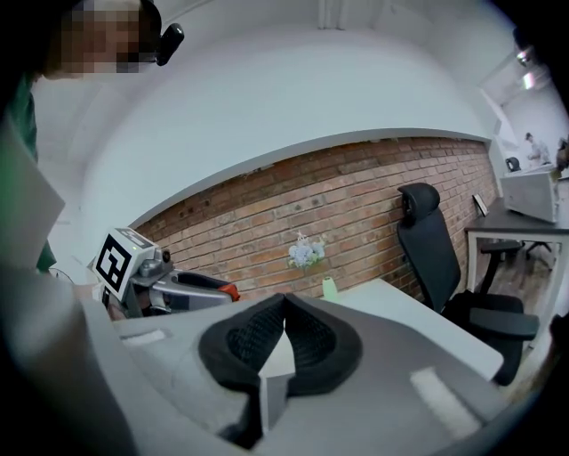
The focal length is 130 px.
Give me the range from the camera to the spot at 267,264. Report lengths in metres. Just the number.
0.628
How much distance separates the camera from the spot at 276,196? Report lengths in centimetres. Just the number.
62.8
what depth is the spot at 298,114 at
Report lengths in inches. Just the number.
19.0
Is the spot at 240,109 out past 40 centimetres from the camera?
yep
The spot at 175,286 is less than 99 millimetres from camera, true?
nope
